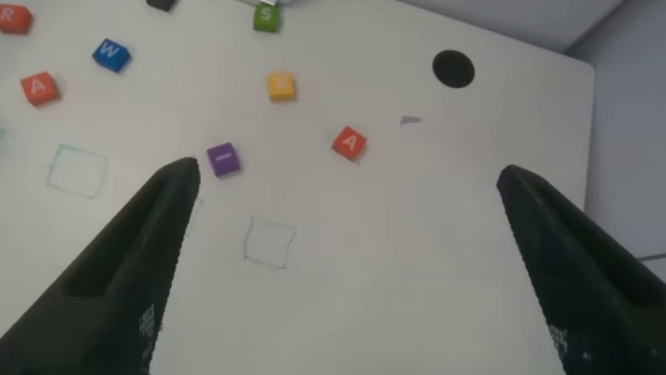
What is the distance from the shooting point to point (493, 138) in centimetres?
53.5

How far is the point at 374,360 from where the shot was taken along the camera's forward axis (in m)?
0.430

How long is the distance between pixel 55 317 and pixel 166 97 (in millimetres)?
455

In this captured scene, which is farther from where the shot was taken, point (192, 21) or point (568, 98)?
point (568, 98)

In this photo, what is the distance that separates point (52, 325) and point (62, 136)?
1.527 ft

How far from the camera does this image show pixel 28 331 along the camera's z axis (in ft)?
0.237

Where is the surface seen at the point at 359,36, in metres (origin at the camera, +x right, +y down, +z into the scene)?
(0.035, -0.202, 0.551)

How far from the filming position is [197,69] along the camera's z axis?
1.646ft

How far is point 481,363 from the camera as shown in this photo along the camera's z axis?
0.446 m

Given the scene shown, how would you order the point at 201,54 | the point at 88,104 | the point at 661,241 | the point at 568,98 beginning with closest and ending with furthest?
the point at 661,241 → the point at 88,104 → the point at 201,54 → the point at 568,98

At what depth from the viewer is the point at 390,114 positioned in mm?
523

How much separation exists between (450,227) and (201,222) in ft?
0.950

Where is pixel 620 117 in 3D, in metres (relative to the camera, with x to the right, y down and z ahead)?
(0.360, -0.088, 0.523)

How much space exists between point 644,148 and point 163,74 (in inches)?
22.45

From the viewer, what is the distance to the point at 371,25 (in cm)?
55.9

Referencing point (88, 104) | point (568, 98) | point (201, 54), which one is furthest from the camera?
point (568, 98)

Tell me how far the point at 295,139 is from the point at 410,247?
18.7 centimetres

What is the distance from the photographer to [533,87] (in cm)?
56.8

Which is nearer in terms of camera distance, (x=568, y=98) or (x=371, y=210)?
(x=371, y=210)

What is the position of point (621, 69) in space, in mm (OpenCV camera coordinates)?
(373, -153, 540)

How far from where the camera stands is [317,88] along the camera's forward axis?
1.701ft

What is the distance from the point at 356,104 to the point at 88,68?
0.332 meters
